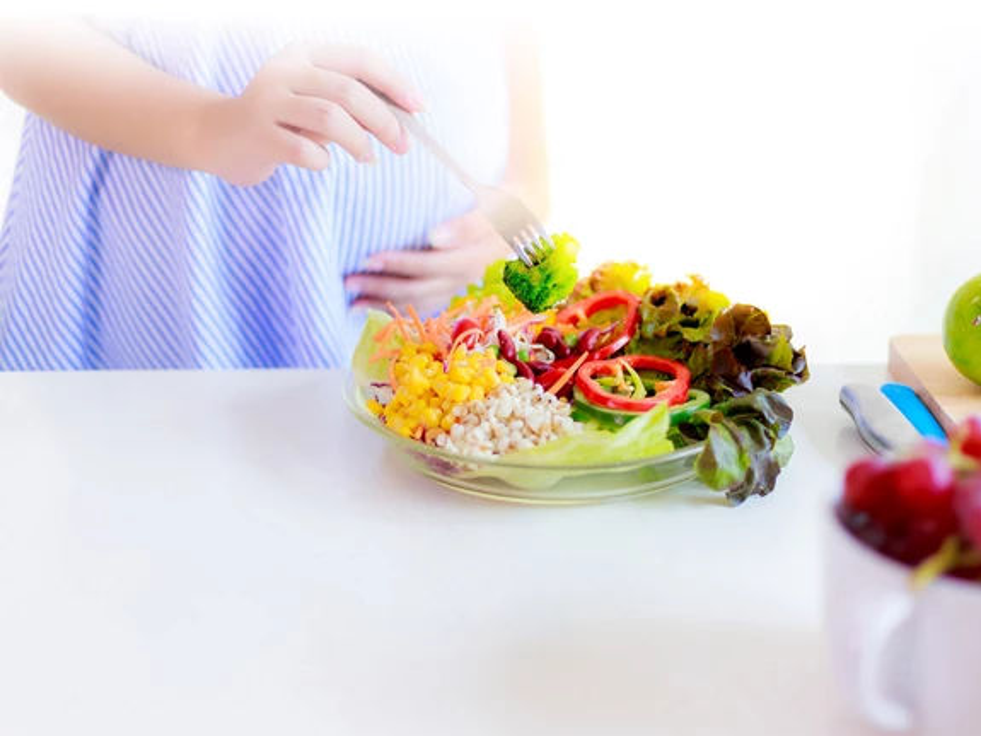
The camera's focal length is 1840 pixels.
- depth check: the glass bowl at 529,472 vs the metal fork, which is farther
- The metal fork
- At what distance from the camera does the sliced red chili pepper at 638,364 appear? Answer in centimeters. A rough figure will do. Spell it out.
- One hundred seven centimetres
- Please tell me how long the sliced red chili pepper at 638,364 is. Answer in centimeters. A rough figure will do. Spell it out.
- Six centimetres
